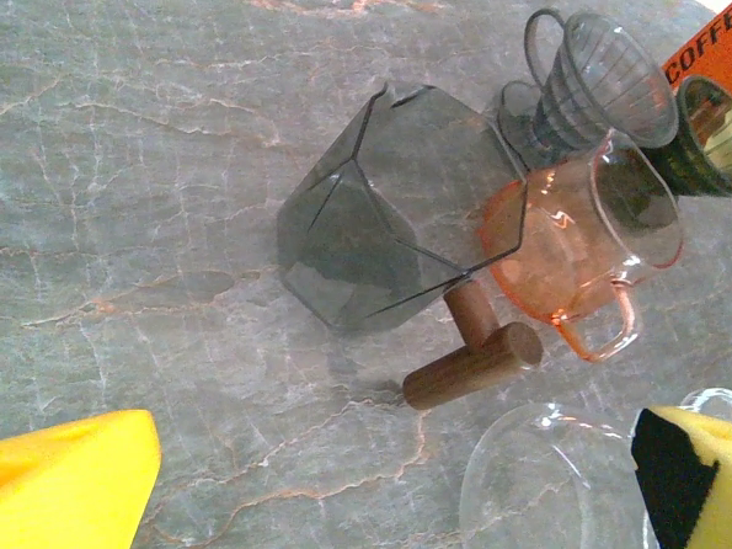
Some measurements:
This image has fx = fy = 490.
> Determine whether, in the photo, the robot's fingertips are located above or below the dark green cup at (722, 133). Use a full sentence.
In the photo, the robot's fingertips are below the dark green cup at (722, 133).
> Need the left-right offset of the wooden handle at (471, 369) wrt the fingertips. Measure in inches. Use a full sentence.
Taken left-right from the claw, the wooden handle at (471, 369) is located 1.3 inches to the right.
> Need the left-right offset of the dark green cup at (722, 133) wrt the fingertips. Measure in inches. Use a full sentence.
Taken left-right from the claw, the dark green cup at (722, 133) is located 10.7 inches to the right.
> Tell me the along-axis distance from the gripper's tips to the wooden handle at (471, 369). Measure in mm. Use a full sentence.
Projected onto the approach axis, the distance from the fingertips to the wooden handle at (471, 369) comes to 89 millimetres.
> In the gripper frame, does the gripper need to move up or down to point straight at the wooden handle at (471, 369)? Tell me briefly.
Move the gripper down.
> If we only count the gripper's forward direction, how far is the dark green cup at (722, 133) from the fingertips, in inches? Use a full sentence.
The forward offset of the dark green cup at (722, 133) from the gripper's fingertips along the approach axis is 13.3 inches.
